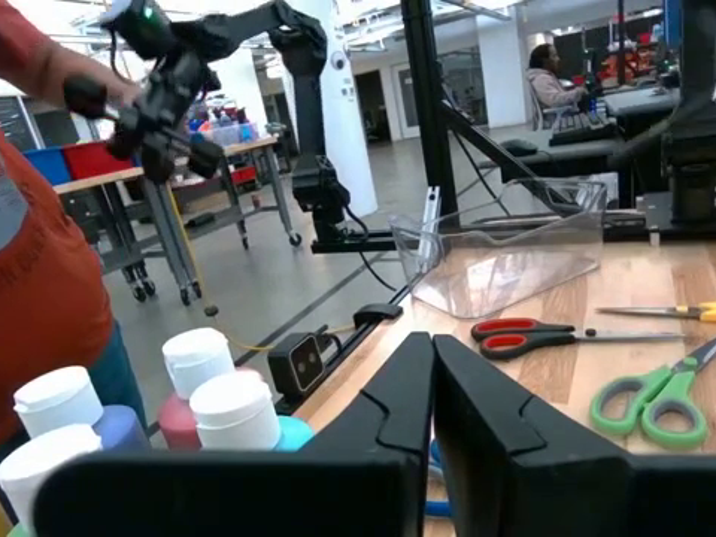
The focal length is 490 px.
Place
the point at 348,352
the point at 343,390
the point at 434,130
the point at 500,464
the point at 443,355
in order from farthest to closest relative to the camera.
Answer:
the point at 434,130, the point at 348,352, the point at 343,390, the point at 443,355, the point at 500,464

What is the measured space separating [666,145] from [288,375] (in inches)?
22.20

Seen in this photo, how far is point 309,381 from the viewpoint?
47.7cm

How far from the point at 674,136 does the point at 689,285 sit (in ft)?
0.693

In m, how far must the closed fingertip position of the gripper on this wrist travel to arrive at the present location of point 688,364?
0.386

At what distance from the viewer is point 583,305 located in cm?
53.8

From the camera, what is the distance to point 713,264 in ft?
1.844

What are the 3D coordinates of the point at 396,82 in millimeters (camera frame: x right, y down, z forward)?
(383, -1831, 4781)

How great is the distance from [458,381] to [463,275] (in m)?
0.481

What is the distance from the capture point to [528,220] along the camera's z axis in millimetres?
726

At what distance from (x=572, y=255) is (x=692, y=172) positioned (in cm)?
21.3

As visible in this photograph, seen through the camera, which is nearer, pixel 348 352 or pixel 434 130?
pixel 348 352

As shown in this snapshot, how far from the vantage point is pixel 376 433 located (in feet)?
0.205

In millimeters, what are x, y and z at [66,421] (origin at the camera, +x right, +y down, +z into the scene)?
(-119, 62, 203)

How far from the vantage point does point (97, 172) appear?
248.8 cm

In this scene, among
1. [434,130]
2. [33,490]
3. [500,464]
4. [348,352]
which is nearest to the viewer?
[500,464]

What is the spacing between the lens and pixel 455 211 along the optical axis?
31.28 inches

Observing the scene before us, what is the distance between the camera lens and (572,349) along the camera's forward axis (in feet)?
1.496

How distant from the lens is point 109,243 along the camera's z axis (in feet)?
10.671

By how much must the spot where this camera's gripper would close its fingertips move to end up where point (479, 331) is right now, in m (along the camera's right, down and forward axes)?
(0.109, 0.046, 0.386)

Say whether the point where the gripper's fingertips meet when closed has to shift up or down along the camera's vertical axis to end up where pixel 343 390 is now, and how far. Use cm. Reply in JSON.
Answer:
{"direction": "down", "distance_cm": 9.9}

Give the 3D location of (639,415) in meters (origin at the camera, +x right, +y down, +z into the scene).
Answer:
(0.208, 0.109, 0.345)

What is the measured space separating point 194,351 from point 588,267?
0.549 m

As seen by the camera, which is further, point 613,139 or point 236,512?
point 613,139

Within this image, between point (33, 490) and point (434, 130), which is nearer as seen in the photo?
point (33, 490)

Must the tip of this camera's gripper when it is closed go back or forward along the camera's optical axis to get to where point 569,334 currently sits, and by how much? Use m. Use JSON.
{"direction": "forward", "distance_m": 0.360}

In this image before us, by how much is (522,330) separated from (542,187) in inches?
12.80
